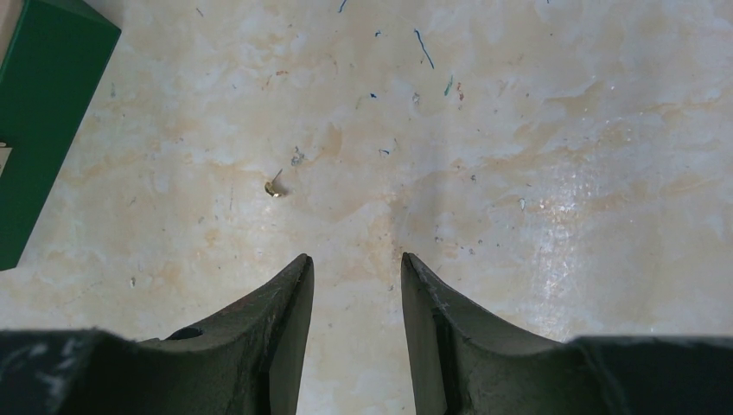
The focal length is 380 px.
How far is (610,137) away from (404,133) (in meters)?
0.109

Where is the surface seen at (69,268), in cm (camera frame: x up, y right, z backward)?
(-4.8, -24.6, -30.5)

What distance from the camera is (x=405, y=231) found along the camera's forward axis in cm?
22.8

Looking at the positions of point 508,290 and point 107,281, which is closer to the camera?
point 508,290

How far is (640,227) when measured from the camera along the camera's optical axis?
0.195 metres

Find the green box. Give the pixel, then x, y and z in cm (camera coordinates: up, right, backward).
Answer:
(35, 104), at (7.1, -22.1, -24.6)

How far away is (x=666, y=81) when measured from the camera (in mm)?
184

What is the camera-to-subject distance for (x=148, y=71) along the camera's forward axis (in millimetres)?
262

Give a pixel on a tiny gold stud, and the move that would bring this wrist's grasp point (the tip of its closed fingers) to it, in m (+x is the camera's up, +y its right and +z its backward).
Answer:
(273,187), offset (0.036, -0.058, -0.099)

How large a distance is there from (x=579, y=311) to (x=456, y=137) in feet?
0.394

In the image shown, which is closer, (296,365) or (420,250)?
(296,365)

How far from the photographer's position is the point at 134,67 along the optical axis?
264 millimetres

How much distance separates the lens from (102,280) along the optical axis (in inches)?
11.71

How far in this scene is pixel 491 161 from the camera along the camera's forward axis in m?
0.210

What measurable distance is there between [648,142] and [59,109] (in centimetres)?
37.2

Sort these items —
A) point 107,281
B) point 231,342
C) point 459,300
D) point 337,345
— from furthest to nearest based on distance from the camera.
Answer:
1. point 107,281
2. point 337,345
3. point 459,300
4. point 231,342

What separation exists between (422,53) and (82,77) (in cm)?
23.8

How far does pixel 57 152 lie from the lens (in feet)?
0.928

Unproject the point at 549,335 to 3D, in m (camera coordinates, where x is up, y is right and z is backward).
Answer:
(-0.073, 0.105, -0.214)
